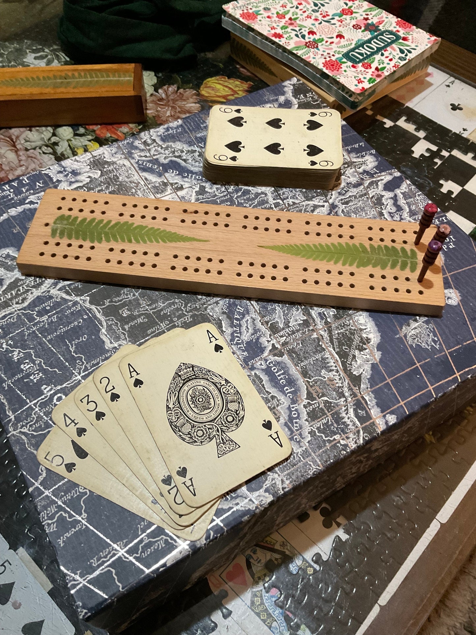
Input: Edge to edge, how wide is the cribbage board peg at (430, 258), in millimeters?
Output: 7 millimeters
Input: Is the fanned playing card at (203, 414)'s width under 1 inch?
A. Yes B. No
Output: B.
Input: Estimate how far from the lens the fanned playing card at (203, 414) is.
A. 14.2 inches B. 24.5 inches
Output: A.
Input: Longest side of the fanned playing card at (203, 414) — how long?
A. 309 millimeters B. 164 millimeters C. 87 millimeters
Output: C.
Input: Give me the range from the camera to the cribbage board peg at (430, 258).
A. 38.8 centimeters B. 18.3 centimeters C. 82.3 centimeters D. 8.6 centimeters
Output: A.
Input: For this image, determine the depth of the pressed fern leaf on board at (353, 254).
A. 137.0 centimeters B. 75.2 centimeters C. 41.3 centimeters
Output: C.
